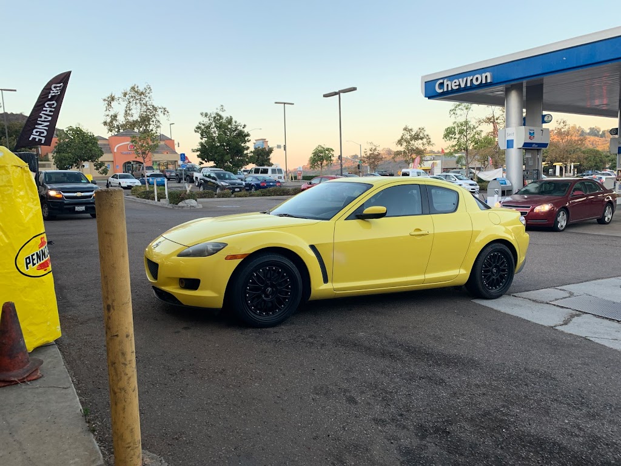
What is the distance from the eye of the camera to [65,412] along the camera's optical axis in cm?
319

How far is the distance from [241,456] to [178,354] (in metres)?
1.65

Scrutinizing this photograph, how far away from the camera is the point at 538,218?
13234mm

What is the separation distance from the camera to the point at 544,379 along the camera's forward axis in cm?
393

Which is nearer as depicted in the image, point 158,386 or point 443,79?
point 158,386

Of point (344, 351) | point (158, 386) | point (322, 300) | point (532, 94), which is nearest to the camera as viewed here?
point (158, 386)

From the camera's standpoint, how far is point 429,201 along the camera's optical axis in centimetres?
603

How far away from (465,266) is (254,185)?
3413 centimetres

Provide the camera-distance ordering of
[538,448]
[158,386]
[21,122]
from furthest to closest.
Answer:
[21,122] → [158,386] → [538,448]

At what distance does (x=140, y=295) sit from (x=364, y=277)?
2766 mm

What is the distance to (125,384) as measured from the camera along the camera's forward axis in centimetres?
248

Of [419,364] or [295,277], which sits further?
[295,277]

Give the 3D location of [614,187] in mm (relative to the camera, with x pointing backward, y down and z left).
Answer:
(-23891, -2124, -14298)

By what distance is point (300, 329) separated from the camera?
16.3 ft

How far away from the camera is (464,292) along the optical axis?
6699mm

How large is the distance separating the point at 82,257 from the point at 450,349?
22.5ft

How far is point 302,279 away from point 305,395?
5.63 ft

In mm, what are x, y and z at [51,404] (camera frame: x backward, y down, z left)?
(-3293, 1110, 1680)

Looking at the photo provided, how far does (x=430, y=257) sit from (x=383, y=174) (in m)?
52.2

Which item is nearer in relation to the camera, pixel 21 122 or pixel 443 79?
pixel 443 79

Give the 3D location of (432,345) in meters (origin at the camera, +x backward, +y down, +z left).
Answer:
(-4.63, 1.03, -1.11)

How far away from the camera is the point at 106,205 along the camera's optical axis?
2373 millimetres

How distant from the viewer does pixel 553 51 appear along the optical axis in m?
16.5
